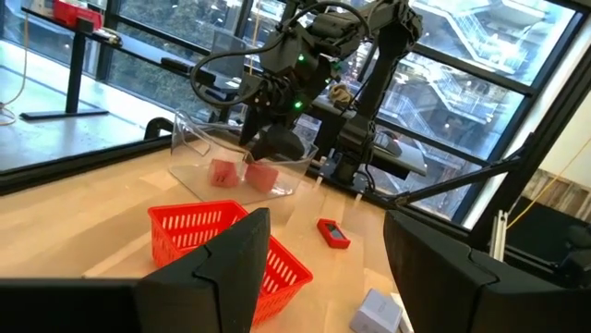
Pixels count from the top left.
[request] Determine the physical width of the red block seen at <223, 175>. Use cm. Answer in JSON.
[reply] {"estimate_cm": 5}
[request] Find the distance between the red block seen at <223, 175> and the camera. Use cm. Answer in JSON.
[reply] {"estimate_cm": 48}
